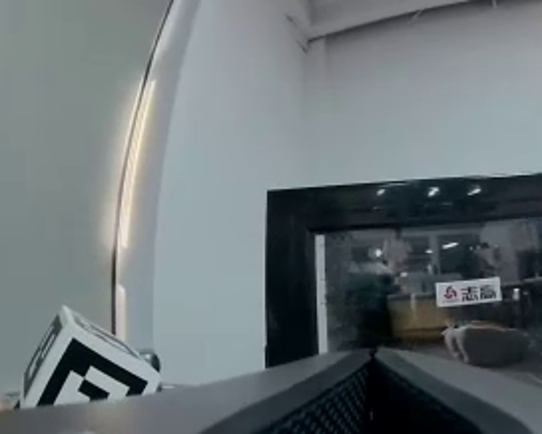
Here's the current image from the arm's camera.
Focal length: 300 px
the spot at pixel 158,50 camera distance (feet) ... 4
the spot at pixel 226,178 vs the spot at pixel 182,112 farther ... spot at pixel 226,178
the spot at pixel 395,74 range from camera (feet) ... 6
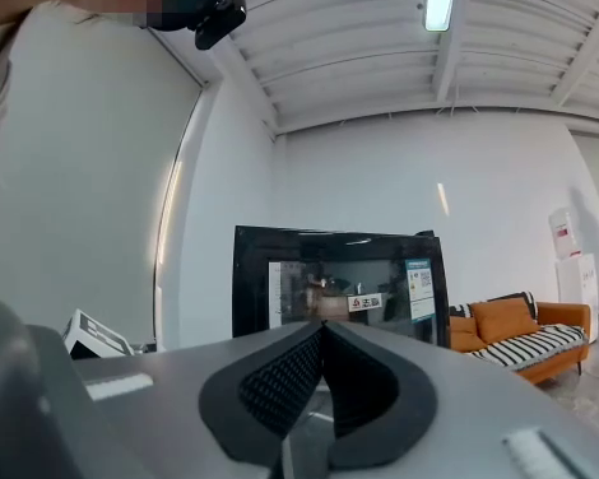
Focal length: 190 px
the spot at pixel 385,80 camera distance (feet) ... 5
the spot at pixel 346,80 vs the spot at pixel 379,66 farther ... spot at pixel 346,80
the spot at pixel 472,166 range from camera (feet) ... 5
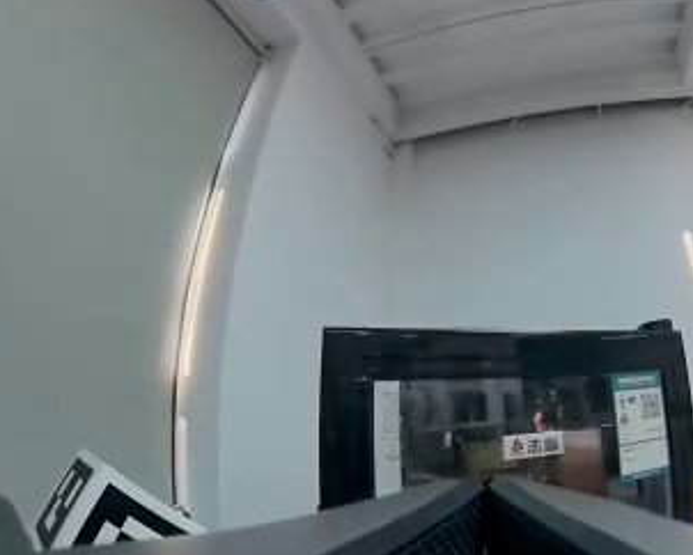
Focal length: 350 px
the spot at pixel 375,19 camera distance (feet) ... 6
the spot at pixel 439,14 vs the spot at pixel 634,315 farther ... spot at pixel 439,14
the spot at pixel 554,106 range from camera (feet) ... 6
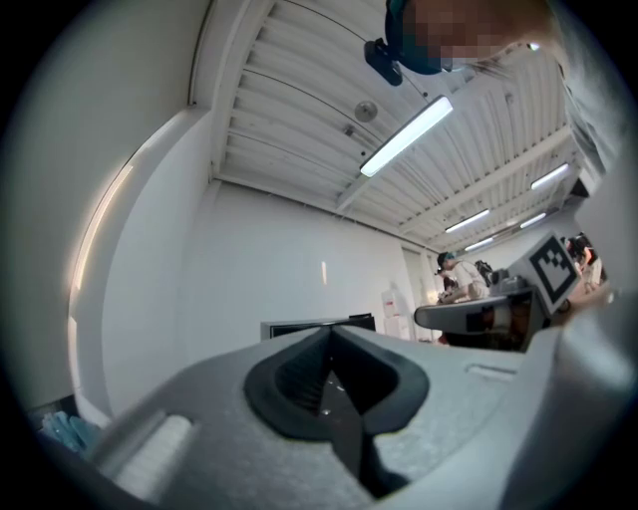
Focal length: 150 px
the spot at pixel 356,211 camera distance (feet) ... 9
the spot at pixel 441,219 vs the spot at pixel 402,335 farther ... spot at pixel 441,219
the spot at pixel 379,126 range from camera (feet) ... 5
